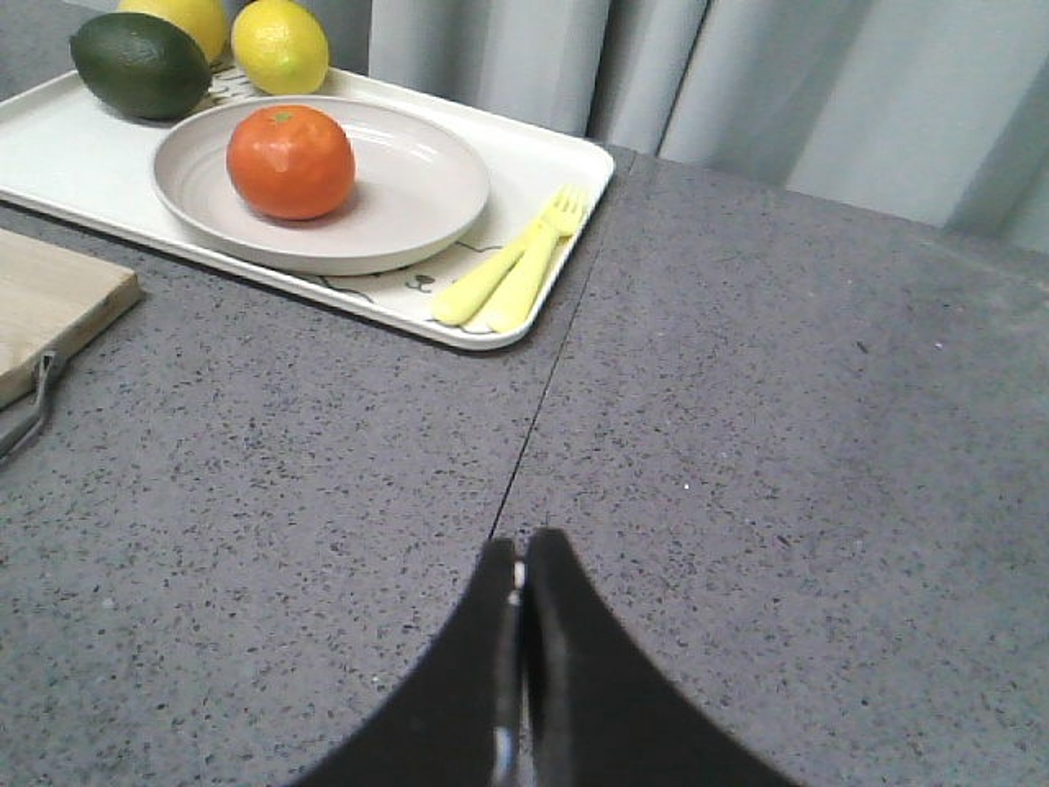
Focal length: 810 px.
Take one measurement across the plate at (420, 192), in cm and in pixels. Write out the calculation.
Physical size ≈ 19.4 cm
Edges: (154, 186), (489, 186)
Size in the image = 489 - 154 = 335 px
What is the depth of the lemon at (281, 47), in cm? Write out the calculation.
Physical size ≈ 6.5 cm
Edges: (233, 47), (328, 47)
Size in the image = 328 - 233 = 95 px
Distance from the camera = focal length * physical size / size in the image = 810 * 6.5 / 95 = 55.4 cm
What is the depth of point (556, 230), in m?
0.509
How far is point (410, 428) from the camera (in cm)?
37.1
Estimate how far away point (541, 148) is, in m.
0.611
